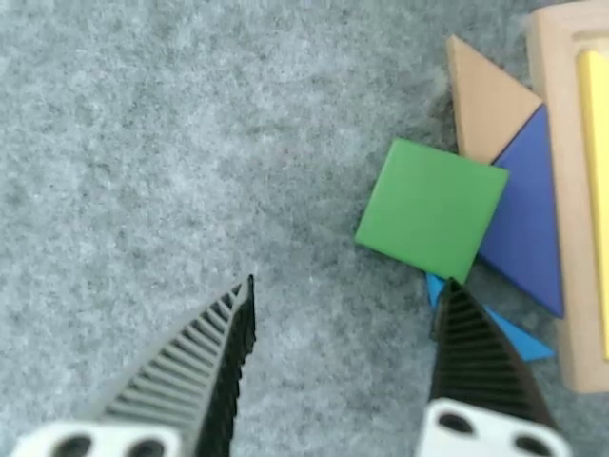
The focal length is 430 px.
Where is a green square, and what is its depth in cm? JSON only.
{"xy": [433, 209], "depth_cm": 12.7}
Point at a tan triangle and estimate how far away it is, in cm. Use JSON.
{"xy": [484, 100], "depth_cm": 13.3}
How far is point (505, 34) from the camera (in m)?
0.14
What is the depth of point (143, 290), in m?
0.15
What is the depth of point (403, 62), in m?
0.14
